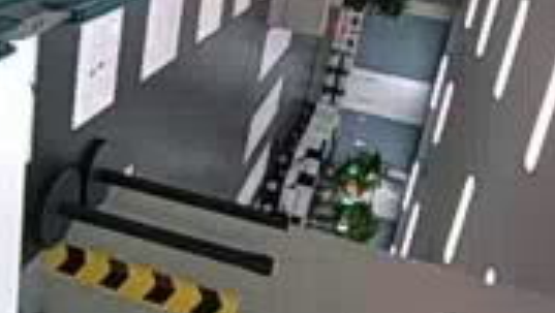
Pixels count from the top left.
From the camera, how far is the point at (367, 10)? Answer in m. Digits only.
14.460

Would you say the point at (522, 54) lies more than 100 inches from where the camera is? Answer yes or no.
yes

